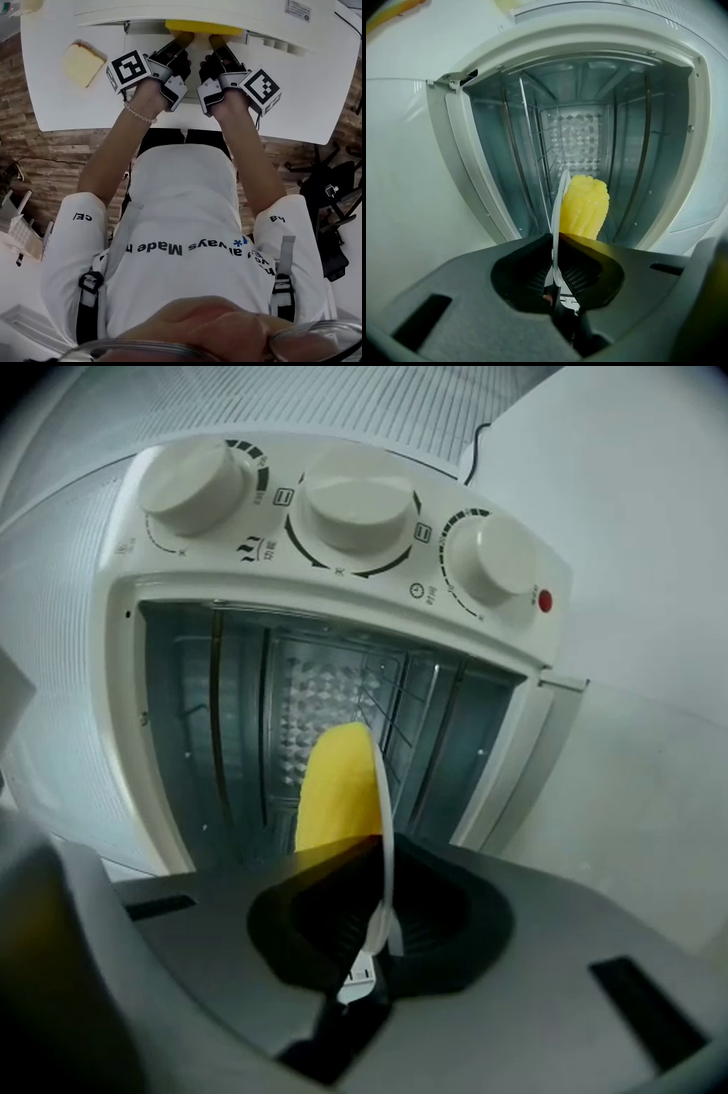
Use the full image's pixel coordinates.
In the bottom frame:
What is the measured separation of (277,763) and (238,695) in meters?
0.154

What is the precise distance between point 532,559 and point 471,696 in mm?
117

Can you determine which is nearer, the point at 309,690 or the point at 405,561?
the point at 405,561

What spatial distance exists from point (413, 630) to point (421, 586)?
0.022 m

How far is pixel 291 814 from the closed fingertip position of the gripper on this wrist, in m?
0.396

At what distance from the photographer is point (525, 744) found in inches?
5.16

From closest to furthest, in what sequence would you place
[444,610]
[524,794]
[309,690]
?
[444,610], [524,794], [309,690]

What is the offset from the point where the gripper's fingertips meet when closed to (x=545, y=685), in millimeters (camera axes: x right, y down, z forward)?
(120, -84, 9)

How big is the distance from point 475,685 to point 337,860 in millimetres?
166

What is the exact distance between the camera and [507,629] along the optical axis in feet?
0.313

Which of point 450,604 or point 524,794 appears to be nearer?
point 450,604

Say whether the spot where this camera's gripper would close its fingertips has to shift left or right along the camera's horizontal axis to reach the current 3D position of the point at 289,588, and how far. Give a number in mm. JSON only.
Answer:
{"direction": "left", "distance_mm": 35}

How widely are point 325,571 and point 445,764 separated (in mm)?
190

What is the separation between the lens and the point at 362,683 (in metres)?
0.356

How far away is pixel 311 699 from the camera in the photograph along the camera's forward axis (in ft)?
1.192

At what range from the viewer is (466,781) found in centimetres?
17.7

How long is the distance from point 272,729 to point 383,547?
372 millimetres

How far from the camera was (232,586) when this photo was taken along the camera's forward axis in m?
0.073

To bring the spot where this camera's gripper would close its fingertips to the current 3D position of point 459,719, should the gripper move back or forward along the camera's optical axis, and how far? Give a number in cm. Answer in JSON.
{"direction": "forward", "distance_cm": 7.8}

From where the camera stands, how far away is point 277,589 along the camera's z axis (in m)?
0.077

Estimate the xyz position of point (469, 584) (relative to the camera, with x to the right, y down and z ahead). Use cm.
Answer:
(4.7, -6.7, 8.0)

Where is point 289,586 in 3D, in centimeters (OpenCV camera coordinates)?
(-3.1, -5.8, 7.6)

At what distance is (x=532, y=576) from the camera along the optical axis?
7.1 centimetres

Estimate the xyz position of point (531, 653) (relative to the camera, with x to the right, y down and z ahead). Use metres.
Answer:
(0.101, -0.047, 0.104)

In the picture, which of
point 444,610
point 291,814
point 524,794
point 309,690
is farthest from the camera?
point 291,814

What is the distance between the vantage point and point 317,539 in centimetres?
6.7

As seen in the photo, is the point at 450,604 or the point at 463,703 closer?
the point at 450,604
